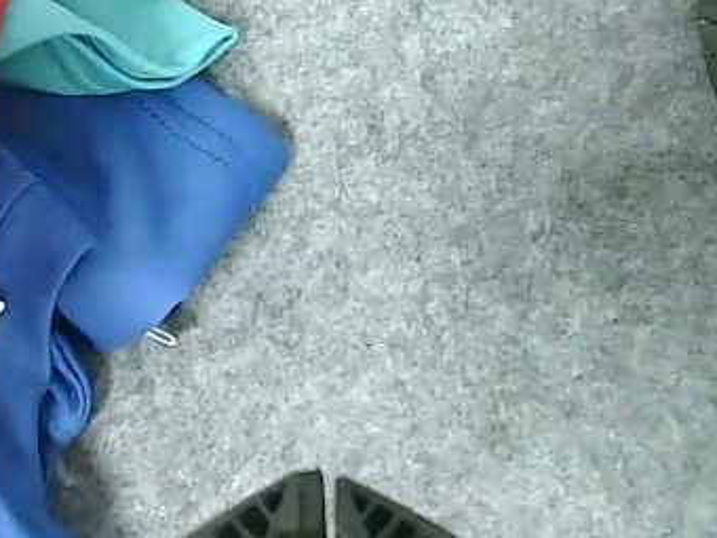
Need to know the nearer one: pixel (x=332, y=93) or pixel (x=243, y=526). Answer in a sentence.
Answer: For pixel (x=332, y=93) versus pixel (x=243, y=526), closer to the camera is pixel (x=243, y=526).
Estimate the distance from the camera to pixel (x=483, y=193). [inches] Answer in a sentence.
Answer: The estimated depth of pixel (x=483, y=193) from the camera is 9.7 inches.
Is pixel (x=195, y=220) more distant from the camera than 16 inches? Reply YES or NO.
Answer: NO
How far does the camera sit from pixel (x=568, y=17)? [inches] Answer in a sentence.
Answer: The image puts pixel (x=568, y=17) at a depth of 9.7 inches.
